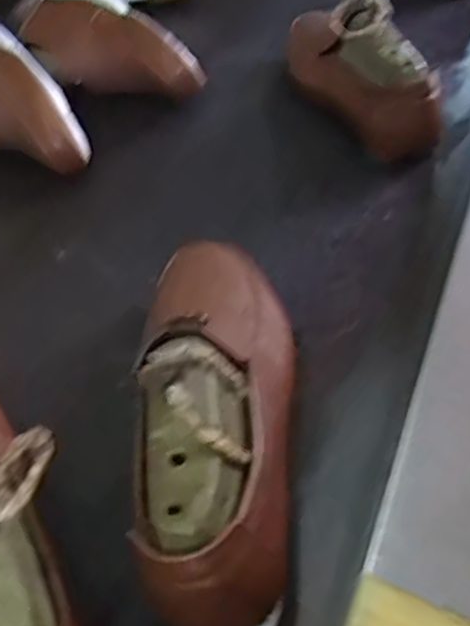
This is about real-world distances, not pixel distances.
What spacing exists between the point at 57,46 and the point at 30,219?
8.41 inches

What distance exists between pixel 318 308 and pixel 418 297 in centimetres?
8.4

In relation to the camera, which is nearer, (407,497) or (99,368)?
(407,497)

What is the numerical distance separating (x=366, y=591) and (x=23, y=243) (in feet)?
1.32

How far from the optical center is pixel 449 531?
0.34m

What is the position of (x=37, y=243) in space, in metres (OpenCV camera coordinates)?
(-0.159, -0.058, 0.595)

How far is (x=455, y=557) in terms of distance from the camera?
33.1 centimetres

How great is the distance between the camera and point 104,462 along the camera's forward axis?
0.47 m

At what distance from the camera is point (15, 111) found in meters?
0.59

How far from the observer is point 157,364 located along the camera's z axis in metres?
0.35

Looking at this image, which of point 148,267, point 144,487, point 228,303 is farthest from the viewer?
point 148,267

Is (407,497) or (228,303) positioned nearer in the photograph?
(407,497)

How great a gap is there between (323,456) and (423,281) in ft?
0.59

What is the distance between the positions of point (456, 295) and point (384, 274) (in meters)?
0.09

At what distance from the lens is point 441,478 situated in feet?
1.18

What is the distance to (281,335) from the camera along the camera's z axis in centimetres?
44.1

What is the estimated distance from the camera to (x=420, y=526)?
0.34 meters

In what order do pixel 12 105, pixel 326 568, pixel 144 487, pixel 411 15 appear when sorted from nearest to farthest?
pixel 144 487 → pixel 326 568 → pixel 12 105 → pixel 411 15

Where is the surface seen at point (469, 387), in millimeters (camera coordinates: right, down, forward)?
(132, 42, 397)

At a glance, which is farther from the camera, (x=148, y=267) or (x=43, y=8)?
(x=43, y=8)

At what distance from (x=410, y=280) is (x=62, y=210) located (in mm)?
294

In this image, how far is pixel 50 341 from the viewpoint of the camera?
21.44 inches

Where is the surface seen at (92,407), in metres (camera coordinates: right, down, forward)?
(-0.093, 0.062, 0.492)
